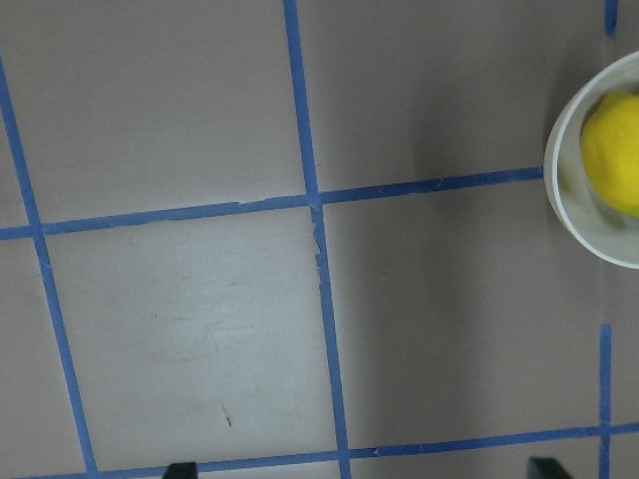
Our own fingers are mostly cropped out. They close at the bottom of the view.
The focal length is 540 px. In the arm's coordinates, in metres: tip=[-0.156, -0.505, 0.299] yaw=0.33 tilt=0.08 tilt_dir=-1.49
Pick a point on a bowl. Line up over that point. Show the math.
Bowl: pixel (626, 241)
Going straight down, the gripper lands at: (341, 276)
Error right in the image ≈ 0.224 m
Error up in the image ≈ 0.030 m
Image right, in the arm's axes = (cos(yaw), sin(yaw)) = (cos(0.33), sin(0.33)) = (0.946, 0.324)
Image up, in the arm's axes = (-sin(yaw), cos(yaw)) = (-0.324, 0.946)
Move = error right × image right + error up × image up = 0.224 × (0.946, 0.324) + 0.030 × (-0.324, 0.946) = (0.202, 0.101) m
Target = tip + move = (-0.156, -0.505) + (0.202, 0.101) = (0.046, -0.404) m
Distance to move = √(0.202² + 0.101²) = 0.226 m
Lined up before the move (within 0.02 m)? 0.226 ≥ 0.02, so no
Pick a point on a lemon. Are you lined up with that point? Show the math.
Lemon: pixel (631, 137)
Going straight down, the gripper lands at: (341, 276)
Error right in the image ≈ 0.205 m
Error up in the image ≈ 0.107 m
Image right, in the arm's axes = (cos(yaw), sin(yaw)) = (cos(0.33), sin(0.33)) = (0.946, 0.324)
Image up, in the arm's axes = (-sin(yaw), cos(yaw)) = (-0.324, 0.946)
Move = error right × image right + error up × image up = 0.205 × (0.946, 0.324) + 0.107 × (-0.324, 0.946) = (0.159, 0.168) m
Target = tip + move = (-0.156, -0.505) + (0.159, 0.168) = (0.003, -0.337) m
Distance to move = √(0.159² + 0.168²) = 0.231 m
Lined up (within 0.02 m)? 0.231 ≥ 0.02, so no
